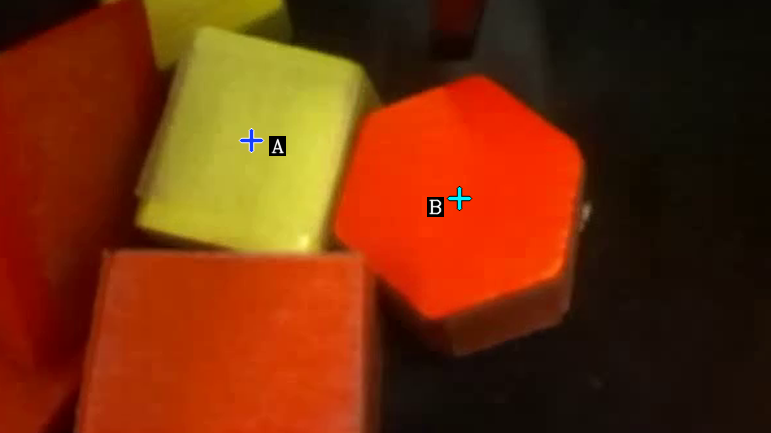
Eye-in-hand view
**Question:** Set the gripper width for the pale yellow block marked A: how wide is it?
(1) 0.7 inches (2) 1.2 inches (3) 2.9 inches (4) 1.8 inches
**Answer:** 2

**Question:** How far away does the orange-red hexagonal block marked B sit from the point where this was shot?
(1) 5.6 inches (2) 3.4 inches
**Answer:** 1

